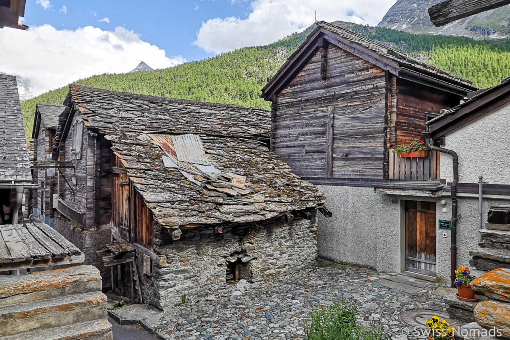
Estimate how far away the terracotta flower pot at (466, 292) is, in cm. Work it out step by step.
Endpoints: (457, 291), (474, 291)
Physical span ≈ 28.7 cm
Span in the image = 474 - 457 = 17 px
Focal length ≈ 340 px
Depth = focal length · physical span / span in the image = 340 · 28.7 / 17 = 574.0 cm
